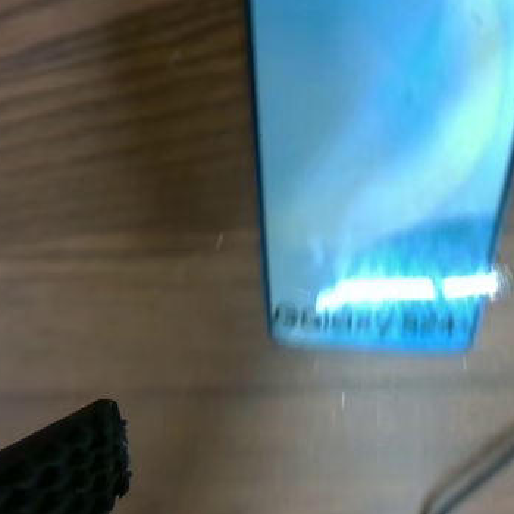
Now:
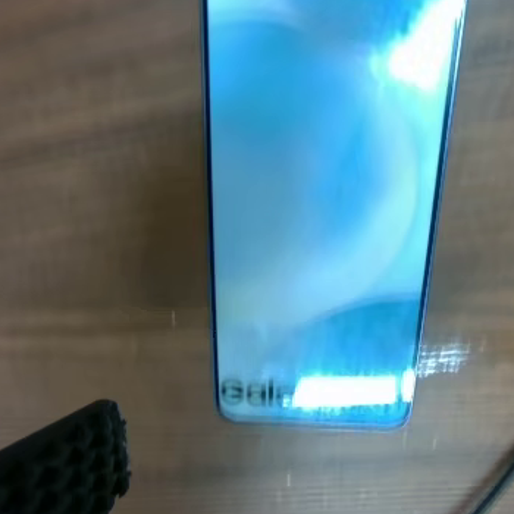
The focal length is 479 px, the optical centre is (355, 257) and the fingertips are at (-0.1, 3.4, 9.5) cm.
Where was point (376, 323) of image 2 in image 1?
[444, 245]
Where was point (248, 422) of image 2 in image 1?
[302, 348]
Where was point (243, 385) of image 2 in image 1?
[296, 312]
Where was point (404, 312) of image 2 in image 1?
[476, 233]
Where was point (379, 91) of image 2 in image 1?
out of view
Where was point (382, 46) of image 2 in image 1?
out of view
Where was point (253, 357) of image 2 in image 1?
[307, 281]
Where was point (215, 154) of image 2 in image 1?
[256, 56]
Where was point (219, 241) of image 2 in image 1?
[266, 156]
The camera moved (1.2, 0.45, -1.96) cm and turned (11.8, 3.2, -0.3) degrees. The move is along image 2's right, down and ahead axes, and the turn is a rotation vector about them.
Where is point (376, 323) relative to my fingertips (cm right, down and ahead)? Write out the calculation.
In image 1: (444, 245)
Lens distortion: small
Without the rotation = (444, 245) rotated by (-11.8, -3.2, 0.3) degrees = (418, 345)
Parallax in x = 418 - 376 = 42 px
Pixels from centre = 418 - 355 = 63 px
Depth = (focal length * move right - pixels from centre * move ahead) / parallax = (479 * 1.2 - 63 * (-1.96)) / 42 = (574.8 - (-123.48)) / 42 = 698.28 / 42 = 16.6 cm
Right of the camera = (x - centre x) * depth / focal length = (376 - 355) * 16.6 / 479 = 0.7 cm
Down from the camera = (y - centre y) * depth / focal length = (323 - 257) * 16.6 / 479 = 2.3 cm
Offset = (right, down, depth) - fingertips = (0.7, 2.3, 16.6) - (-0.1, 3.4, 9.5) = (0.8, -1.1, 7.1) cm
Would closing now pinch that exact spot? no
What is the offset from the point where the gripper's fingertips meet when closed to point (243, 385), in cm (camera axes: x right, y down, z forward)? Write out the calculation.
In image 1: (296, 312)
Lens distortion: small
Without the rotation = (296, 312) rotated by (-11.8, -3.2, 0.3) degrees = (265, 416)
Parallax in y = 416 - 385 = 31 px
Pixels from centre = 416 - 257 = 159 px
Depth = (focal length * move down - pixels from centre * move ahead) / parallax = (479 * 0.45 - 159 * (-1.96)) / 31 = (215.55 - (-311.64)) / 31 = 527.19 / 31 = 17.0 cm
Right of the camera = (x - centre x) * depth / focal length = (243 - 355) * 17.0 / 479 = -4.0 cm
Down from the camera = (y - centre y) * depth / focal length = (385 - 257) * 17.0 / 479 = 4.5 cm
Offset = (right, down, depth) - fingertips = (-4.0, 4.5, 17.0) - (-0.1, 3.4, 9.5) = (-3.9, 1.1, 7.5) cm
Would closing now pinch that exact spot? no
